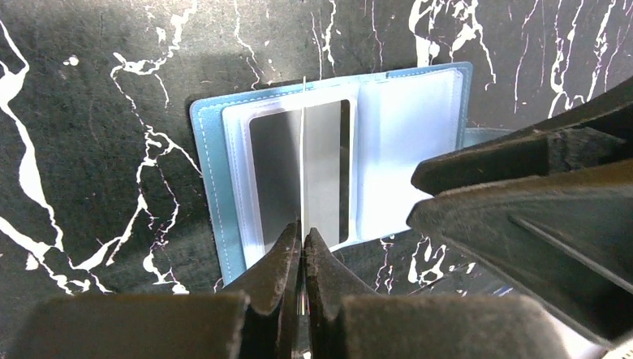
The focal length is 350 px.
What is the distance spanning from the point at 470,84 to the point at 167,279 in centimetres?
21.2

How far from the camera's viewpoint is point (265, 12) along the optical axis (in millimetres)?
149

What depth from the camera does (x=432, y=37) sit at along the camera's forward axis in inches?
7.78

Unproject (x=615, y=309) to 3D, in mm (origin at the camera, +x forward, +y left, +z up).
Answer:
(121, -103, -45)

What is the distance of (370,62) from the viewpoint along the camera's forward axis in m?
0.183

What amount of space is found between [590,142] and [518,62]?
0.414 ft

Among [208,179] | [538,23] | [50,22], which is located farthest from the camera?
[538,23]

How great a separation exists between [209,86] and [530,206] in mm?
131

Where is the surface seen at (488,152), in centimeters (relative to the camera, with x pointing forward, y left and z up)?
(15.2, -7.4, 1.2)

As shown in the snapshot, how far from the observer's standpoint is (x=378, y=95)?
0.190 meters

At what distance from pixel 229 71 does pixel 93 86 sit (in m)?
0.052

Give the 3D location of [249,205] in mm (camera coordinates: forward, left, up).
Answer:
(178, 34, -13)

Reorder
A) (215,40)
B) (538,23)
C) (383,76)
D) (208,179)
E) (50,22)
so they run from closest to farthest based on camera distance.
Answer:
(50,22) → (215,40) → (208,179) → (383,76) → (538,23)

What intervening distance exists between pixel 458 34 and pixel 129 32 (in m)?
0.172

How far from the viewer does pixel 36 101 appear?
0.121 metres

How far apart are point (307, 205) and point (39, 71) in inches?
5.12

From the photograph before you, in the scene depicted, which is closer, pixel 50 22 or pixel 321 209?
pixel 50 22

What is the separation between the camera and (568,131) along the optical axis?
13.9 centimetres

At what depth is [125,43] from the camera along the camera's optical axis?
0.128 metres

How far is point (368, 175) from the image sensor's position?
207 millimetres

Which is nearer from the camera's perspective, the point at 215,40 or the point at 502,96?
the point at 215,40

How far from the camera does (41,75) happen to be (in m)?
0.119
